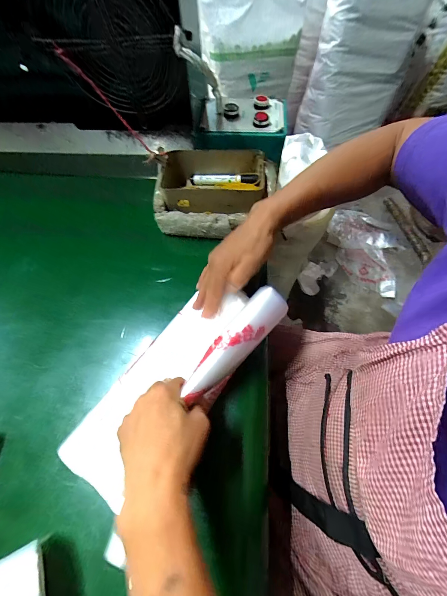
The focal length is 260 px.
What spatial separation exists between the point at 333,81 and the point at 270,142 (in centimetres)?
94.5

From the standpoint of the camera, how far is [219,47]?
84.9cm

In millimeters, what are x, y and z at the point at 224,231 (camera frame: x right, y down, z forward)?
(2, -112, 435)

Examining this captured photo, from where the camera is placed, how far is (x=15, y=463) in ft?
1.04

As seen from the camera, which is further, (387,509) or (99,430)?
(99,430)

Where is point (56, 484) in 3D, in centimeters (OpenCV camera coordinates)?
(-19.4, 21.7, 30.1)

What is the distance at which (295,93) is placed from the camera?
1291 millimetres

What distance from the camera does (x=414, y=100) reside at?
4.432ft

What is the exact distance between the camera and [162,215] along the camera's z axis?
430 millimetres

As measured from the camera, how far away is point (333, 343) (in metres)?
0.47

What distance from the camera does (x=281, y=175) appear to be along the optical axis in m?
0.84

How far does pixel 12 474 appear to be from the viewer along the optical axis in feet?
1.02

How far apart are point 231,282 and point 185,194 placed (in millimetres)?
194

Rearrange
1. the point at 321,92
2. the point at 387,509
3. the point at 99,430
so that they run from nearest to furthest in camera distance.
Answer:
the point at 387,509 < the point at 99,430 < the point at 321,92

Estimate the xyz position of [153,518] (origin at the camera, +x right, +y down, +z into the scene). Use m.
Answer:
(-0.047, 0.150, 0.176)

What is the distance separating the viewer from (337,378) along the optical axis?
1.230 ft

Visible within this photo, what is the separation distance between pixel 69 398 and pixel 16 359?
10.9cm

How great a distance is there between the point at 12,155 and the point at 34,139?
60 mm

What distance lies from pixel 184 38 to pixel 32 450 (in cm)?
55.4

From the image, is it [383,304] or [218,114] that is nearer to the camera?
[218,114]

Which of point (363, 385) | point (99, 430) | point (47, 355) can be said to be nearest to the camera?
point (363, 385)

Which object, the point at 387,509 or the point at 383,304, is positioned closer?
the point at 387,509

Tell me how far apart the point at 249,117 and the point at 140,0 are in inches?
8.47
